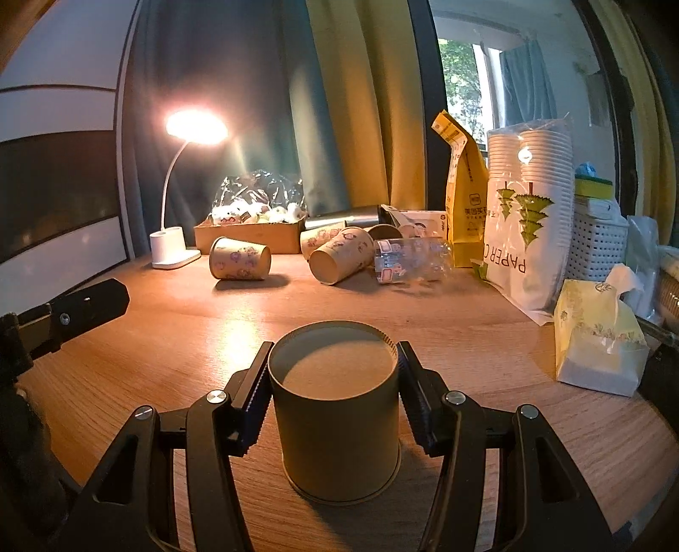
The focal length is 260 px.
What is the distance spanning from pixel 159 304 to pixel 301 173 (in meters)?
0.405

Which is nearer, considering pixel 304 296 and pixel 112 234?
pixel 304 296

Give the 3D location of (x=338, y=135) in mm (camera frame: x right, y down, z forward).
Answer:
(7, -292, 478)

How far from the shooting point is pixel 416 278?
0.348 m

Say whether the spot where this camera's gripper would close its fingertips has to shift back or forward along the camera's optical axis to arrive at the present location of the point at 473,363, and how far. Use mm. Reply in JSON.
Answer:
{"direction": "forward", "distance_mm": 63}

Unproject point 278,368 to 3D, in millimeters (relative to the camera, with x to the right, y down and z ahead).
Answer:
(-22, 34, 94)

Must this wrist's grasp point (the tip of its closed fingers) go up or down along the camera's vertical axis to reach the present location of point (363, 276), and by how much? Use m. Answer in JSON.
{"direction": "up", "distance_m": 0.039}

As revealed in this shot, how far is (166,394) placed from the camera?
0.168 metres

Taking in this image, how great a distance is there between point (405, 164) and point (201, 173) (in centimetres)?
50.0

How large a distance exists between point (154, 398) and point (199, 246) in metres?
0.464

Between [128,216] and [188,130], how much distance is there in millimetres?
363

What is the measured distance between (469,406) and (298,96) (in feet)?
1.889

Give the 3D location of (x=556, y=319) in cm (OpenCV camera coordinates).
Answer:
(23.7, 4.4, 20.4)

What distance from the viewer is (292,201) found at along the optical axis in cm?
58.9

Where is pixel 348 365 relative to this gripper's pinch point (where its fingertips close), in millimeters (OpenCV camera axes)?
(4, -4, -34)

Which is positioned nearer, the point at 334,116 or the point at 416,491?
the point at 416,491

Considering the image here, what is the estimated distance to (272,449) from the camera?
13.3 centimetres

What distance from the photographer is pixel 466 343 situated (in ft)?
0.721

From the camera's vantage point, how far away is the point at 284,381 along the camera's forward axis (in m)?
0.088

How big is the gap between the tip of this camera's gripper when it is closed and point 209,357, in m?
0.156

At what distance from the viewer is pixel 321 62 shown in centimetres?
39.2

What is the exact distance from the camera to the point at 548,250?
216 mm

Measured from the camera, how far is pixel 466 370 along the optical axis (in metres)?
0.186

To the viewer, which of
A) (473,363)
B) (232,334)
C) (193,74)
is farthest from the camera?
(193,74)

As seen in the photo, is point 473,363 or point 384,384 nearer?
point 384,384

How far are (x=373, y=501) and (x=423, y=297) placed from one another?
0.841 feet

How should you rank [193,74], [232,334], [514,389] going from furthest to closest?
[193,74], [232,334], [514,389]
